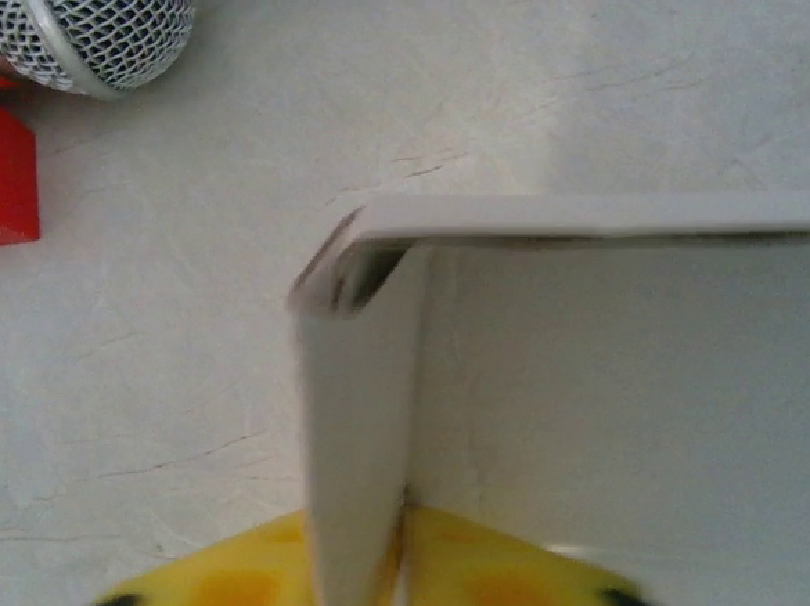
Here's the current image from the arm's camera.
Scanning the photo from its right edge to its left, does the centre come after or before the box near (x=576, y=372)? after
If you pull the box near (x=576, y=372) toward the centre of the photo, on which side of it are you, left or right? left
